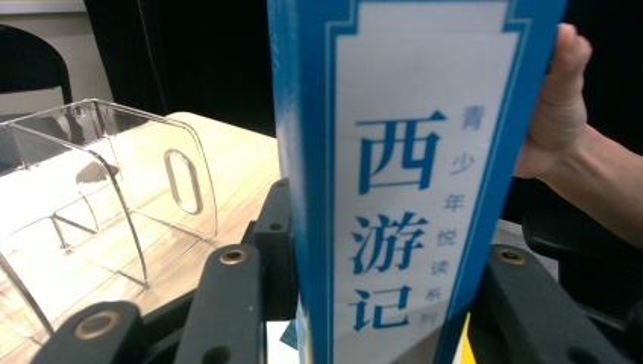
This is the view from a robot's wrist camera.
does point (169, 106) sit closer to the lens than point (140, 235) does
Answer in JSON. Answer: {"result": false}
Tell me the distance from the viewpoint to point (348, 143). (in centimeters) Answer in JSON. Answer: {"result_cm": 4.9}
Tell me how far into the scene point (354, 317) sits, measured from the camera. (in centimeters) Answer in JSON. Answer: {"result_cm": 6.9}
I'd like to know how much farther point (119, 143) is than point (481, 325) from where the camera is. (in centimeters) Answer in JSON. Answer: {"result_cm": 28.3}
Could you estimate how far point (150, 285) is from the camera? (in centimeters) Answer in JSON. Answer: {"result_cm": 32.5}
